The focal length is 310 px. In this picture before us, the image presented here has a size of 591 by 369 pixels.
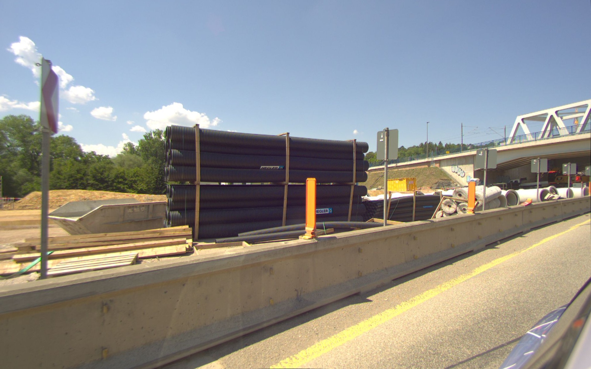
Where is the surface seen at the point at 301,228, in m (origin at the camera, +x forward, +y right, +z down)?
(7.99, 0.25, 1.19)

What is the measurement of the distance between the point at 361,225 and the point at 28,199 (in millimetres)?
34064

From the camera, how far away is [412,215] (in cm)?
1142

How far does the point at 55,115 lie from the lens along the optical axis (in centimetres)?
258

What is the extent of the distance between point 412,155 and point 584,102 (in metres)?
31.3

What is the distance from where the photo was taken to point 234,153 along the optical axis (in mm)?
7827

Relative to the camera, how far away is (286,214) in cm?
859

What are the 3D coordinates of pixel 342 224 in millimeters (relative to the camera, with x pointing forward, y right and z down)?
(8425, 1404, 1145)

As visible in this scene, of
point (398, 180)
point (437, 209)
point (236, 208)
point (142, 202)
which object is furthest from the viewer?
point (398, 180)

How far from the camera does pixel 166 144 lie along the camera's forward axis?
24.5ft

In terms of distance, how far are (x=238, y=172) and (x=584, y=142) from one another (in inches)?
2092

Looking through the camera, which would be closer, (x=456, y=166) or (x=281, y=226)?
(x=281, y=226)

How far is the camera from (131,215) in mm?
9837

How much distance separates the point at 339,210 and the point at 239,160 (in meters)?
3.55

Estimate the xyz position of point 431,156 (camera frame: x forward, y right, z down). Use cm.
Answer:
(6870, 3152, -517)

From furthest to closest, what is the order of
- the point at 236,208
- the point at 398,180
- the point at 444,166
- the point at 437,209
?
the point at 444,166, the point at 398,180, the point at 437,209, the point at 236,208

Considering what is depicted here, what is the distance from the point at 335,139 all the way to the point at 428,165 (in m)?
68.0

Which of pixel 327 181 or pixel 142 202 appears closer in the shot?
pixel 327 181

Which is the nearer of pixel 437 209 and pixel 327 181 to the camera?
pixel 327 181

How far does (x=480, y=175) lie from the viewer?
193 feet

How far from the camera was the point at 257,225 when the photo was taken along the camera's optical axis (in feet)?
27.0

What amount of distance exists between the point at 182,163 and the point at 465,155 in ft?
214

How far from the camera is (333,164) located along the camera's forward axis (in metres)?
9.27
